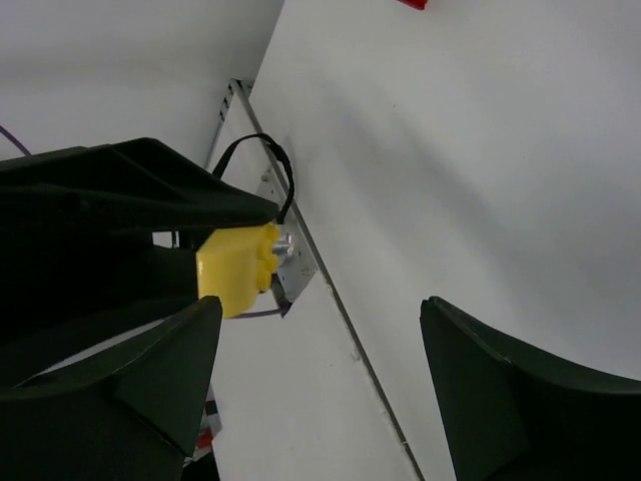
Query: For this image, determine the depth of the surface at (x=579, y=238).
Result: 0.267 m
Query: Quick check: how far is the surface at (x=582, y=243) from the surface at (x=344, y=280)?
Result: 0.268 m
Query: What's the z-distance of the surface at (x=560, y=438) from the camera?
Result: 0.063 m
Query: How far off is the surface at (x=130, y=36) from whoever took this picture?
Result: 0.616 m
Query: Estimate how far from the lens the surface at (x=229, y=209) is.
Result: 0.170 m
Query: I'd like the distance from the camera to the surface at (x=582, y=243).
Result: 0.266 m
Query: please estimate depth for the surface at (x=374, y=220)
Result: 0.435 m
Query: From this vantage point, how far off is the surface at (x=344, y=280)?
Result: 0.480 m
